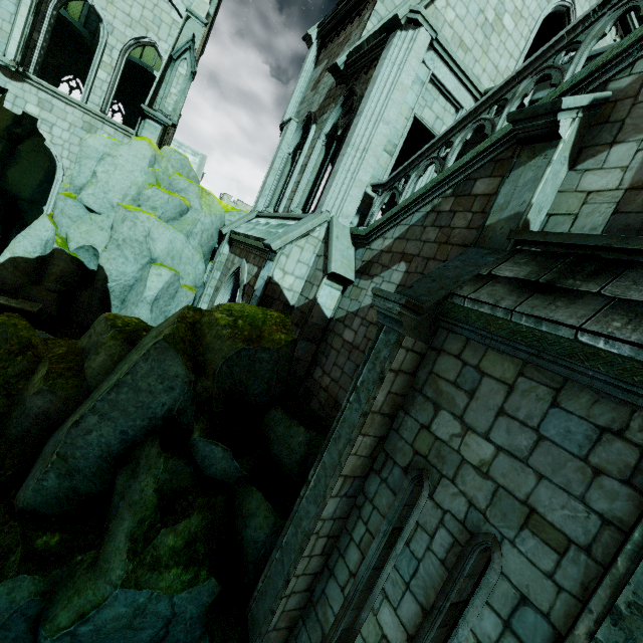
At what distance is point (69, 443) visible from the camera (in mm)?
5281

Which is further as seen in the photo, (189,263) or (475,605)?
(189,263)

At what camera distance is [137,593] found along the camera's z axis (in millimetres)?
4355

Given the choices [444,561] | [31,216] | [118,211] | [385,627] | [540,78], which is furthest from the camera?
[31,216]

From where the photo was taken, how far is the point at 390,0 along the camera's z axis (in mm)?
11125

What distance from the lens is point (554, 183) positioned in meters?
4.67

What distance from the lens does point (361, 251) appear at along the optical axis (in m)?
8.44

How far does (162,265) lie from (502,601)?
12994 millimetres

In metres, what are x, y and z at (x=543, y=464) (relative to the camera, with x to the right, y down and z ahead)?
(2.12, 1.37, 3.08)

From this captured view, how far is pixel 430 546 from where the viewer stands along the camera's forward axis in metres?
3.71

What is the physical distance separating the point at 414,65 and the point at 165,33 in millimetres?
15824

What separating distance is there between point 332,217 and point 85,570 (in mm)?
8382

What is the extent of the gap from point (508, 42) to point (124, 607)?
15.9m

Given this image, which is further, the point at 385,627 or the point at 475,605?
the point at 385,627

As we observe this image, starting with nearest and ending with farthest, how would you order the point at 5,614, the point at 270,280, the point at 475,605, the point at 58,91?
the point at 475,605
the point at 5,614
the point at 270,280
the point at 58,91

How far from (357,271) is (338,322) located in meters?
1.39

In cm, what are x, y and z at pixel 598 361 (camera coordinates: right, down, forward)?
(241, 35, 280)

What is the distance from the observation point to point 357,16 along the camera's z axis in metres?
12.2

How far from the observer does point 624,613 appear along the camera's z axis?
2.04 m

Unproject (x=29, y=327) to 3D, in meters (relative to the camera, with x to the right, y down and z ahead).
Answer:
(-6.56, 0.12, 7.22)

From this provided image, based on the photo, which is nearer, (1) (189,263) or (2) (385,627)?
(2) (385,627)

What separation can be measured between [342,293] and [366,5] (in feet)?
36.9

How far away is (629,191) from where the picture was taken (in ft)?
13.2
